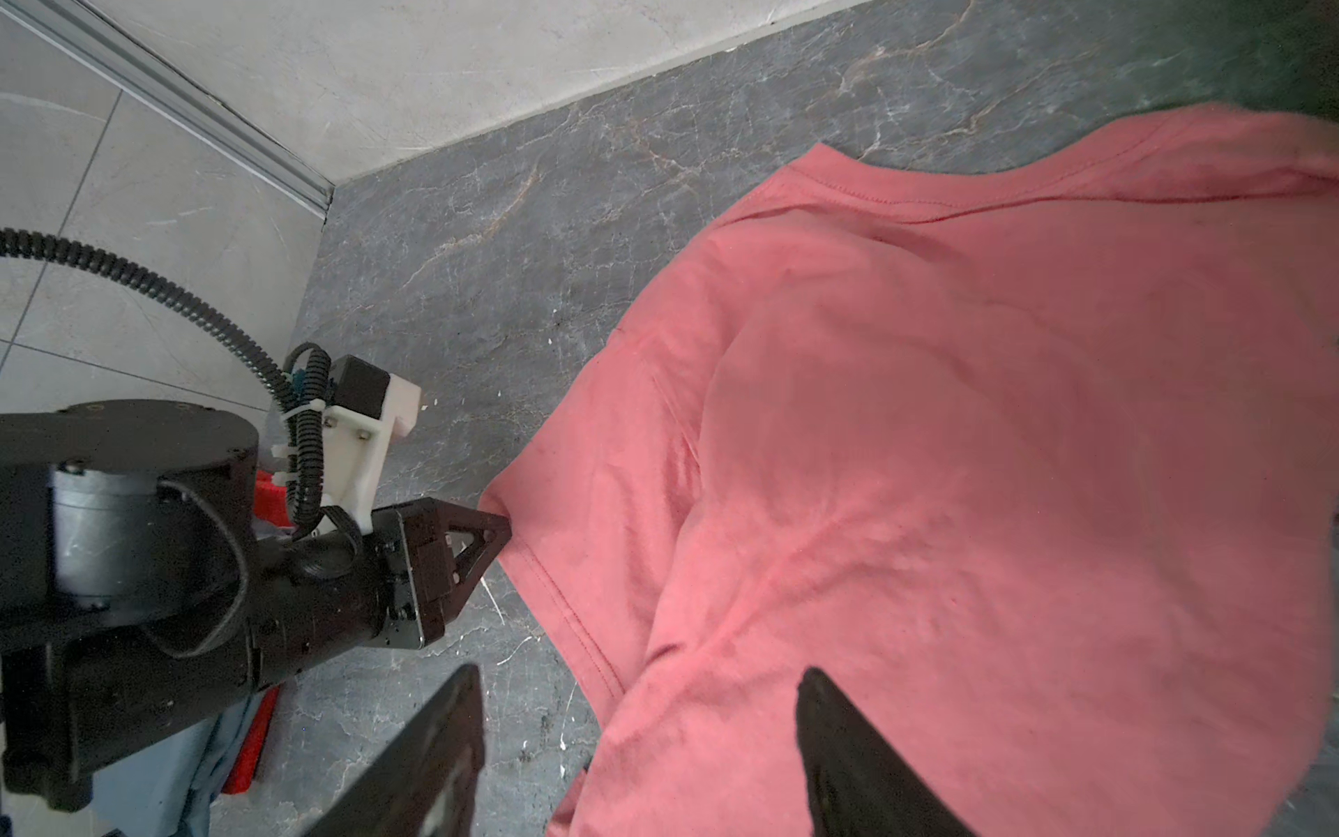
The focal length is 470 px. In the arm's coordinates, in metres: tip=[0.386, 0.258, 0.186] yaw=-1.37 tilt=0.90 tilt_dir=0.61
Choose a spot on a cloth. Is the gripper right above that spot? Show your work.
Cloth: pixel (936, 448)
Where the gripper would land: (773, 634)
Error right in the image ≈ 0.077 m
Error up in the image ≈ 0.071 m
Image right, in the arm's axes = (cos(yaw), sin(yaw)) = (cos(-1.37), sin(-1.37)) = (0.199, -0.980)
Image up, in the arm's axes = (-sin(yaw), cos(yaw)) = (0.980, 0.199)
Move = error right · image right + error up · image up = 0.077 · (0.199, -0.980) + 0.071 · (0.980, 0.199) = (0.085, -0.061) m
New position = tip + move = (0.386, 0.258) + (0.085, -0.061) = (0.471, 0.197) m
Length of the move = √(0.085² + (-0.061)²) = 0.105 m
Lined up (within 0.02 m)? 0.105 ≥ 0.02, so no
